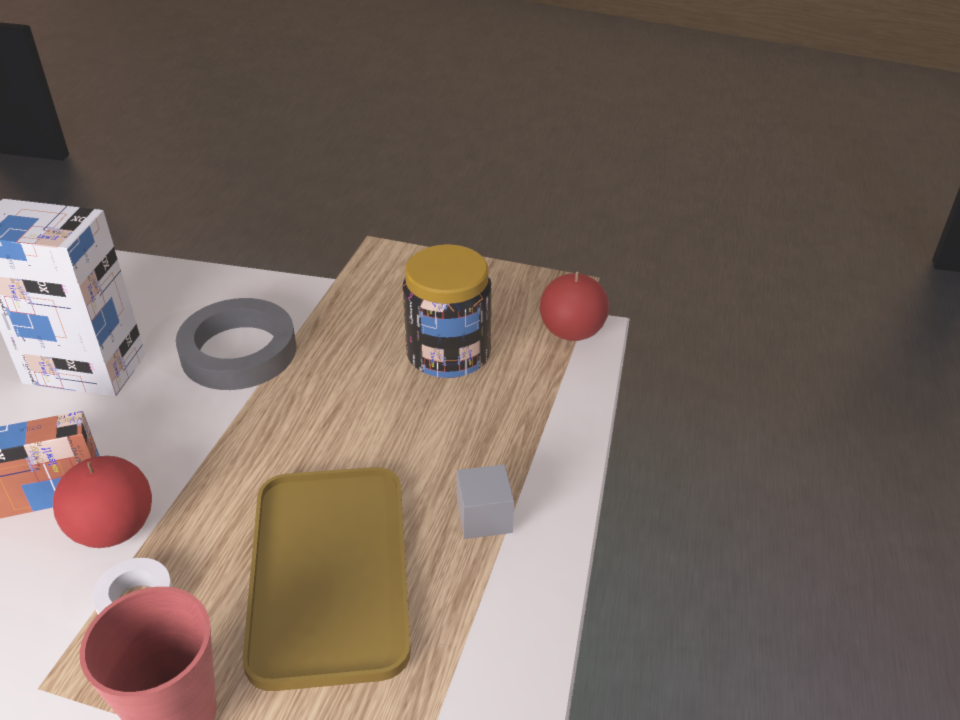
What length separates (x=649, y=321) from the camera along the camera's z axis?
2088mm

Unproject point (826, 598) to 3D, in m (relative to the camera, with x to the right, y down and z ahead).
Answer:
(0.561, 0.386, 1.541)

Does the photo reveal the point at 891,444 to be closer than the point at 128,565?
No

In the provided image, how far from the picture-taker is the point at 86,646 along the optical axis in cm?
57.3

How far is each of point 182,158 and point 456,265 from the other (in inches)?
79.14

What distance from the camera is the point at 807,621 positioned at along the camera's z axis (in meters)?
1.51

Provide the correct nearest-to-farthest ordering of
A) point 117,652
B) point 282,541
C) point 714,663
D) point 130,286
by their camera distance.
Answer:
point 117,652
point 282,541
point 130,286
point 714,663

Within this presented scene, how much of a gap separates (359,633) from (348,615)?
18 mm

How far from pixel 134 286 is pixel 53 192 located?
171.3 centimetres

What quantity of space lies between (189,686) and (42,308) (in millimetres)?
394

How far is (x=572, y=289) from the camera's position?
895mm

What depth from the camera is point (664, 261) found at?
7.425 ft

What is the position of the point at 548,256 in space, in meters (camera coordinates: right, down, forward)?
(0.164, -0.248, 2.277)

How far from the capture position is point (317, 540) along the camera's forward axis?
0.74m

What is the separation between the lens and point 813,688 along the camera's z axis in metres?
1.42

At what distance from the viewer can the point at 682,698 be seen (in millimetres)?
1406

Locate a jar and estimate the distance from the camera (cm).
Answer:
[447,311], 83.1 cm
